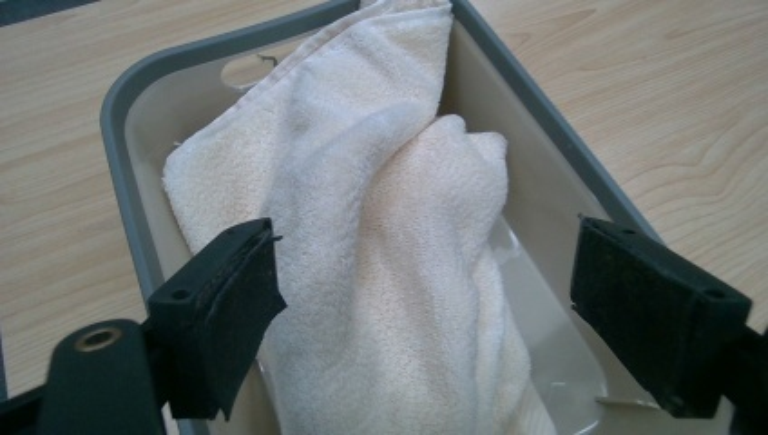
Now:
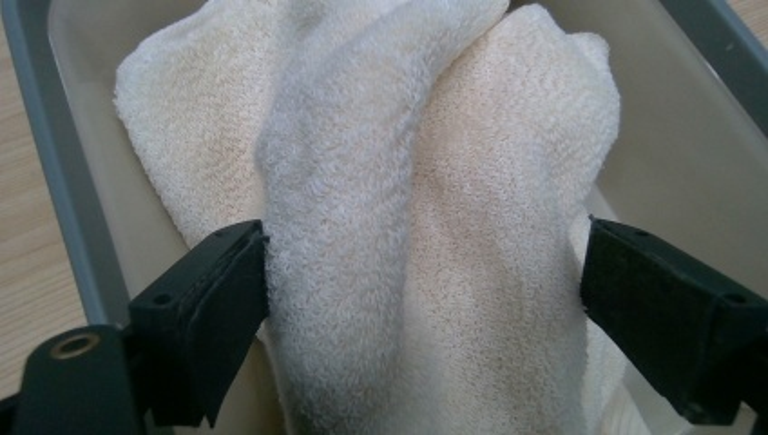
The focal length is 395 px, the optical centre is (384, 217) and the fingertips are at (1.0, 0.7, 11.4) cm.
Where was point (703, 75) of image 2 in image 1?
[561, 163]
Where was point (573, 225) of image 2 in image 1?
[479, 263]
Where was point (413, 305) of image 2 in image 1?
[364, 314]
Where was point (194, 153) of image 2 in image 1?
[216, 214]
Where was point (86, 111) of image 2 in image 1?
[145, 185]
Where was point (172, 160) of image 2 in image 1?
[201, 219]
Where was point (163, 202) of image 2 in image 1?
[191, 248]
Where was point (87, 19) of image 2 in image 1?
[147, 122]
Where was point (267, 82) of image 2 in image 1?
[268, 165]
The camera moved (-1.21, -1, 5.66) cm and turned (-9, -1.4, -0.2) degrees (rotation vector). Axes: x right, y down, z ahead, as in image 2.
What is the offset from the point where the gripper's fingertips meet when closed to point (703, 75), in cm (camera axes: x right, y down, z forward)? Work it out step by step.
Same point in image 1: (561, 163)
Lens distortion: small
Corrected for the turn = (561, 163) rotated by (9, 1.4, 0.2) degrees = (580, 97)
Disparity in x = 580 − 703 = -123 px
Pixels from centre = 580 − 384 = 196 px
Depth = (focal length × move right − pixels from centre × move ahead) / disparity = (395 × (-1.21) − 196 × 5.66) / (-123) = (-477.95 − 1109.36) / (-123) = -1587.31 / (-123) = 12.9 cm
Right of the camera ≈ 10.6 cm
Down from the camera ≈ -4.7 cm
Offset = (right, down, depth) − fingertips = (10.6, -4.7, 12.9) − (1.0, 0.7, 11.4) = (9.6, -5.4, 1.5) cm
Between the fingers? no
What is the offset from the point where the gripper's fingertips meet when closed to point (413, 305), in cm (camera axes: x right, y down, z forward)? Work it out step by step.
Same point in image 1: (364, 314)
Lens distortion: small
Corrected for the turn = (364, 314) rotated by (9, 1.4, 0.2) degrees = (374, 250)
Disparity in y = 250 − 305 = -55 px
Pixels from centre = 250 − 217 = 33 px
Depth = (focal length × move down − pixels from centre × move ahead) / disparity = (395 × (-1) − 33 × 5.66) / (-55) = (-395 − 186.78) / (-55) = -581.78 / (-55) = 10.6 cm
Right of the camera = (x − centre x) × depth / focal length = (413 − 384) × 10.6 / 395 = 0.8 cm
Down from the camera = (y − centre y) × depth / focal length = (305 − 217) × 10.6 / 395 = 2.4 cm
Offset = (right, down, depth) − fingertips = (0.8, 2.4, 10.6) − (1.0, 0.7, 11.4) = (-0.2, 1.7, -0.8) cm
Between the fingers? maybe
